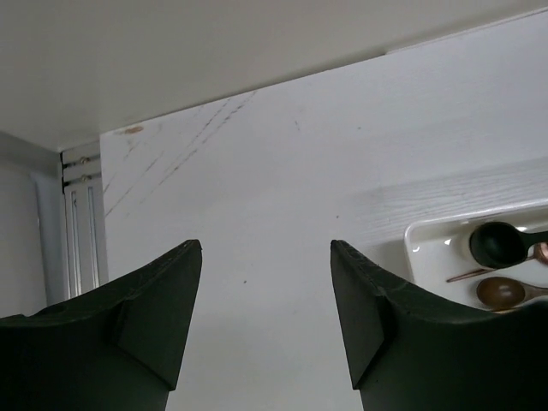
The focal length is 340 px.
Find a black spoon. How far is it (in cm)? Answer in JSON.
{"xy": [499, 246], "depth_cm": 32.4}
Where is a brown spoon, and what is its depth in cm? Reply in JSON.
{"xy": [501, 293], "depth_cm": 33.8}
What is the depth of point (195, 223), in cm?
44.5
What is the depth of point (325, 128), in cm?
43.1
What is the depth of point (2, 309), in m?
0.467
